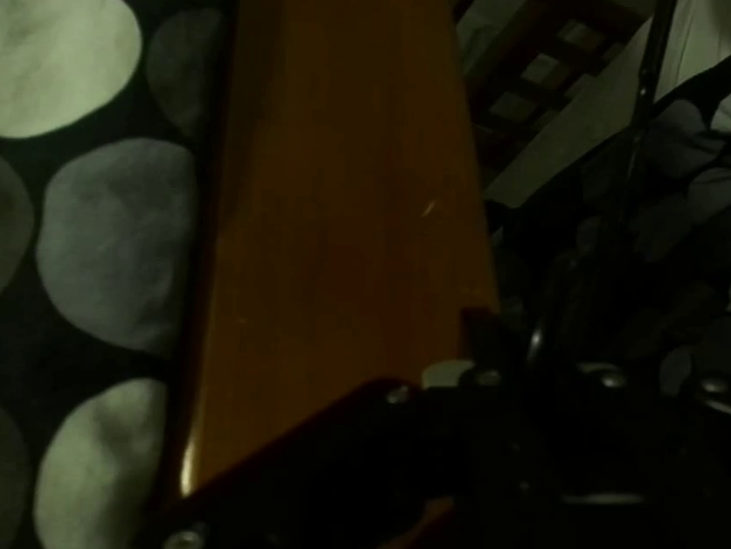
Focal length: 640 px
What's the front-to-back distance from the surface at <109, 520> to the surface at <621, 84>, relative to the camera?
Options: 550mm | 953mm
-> 953mm
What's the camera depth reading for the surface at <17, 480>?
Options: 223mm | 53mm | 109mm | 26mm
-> 109mm
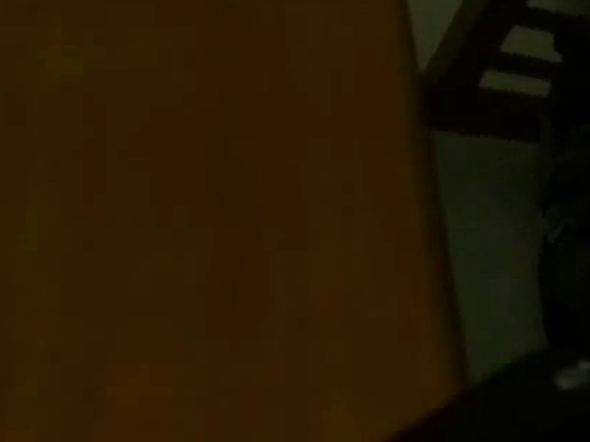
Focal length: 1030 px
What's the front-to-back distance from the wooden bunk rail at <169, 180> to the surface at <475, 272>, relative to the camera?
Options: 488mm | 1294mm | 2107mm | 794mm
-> 1294mm
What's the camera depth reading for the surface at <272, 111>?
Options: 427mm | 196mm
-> 196mm
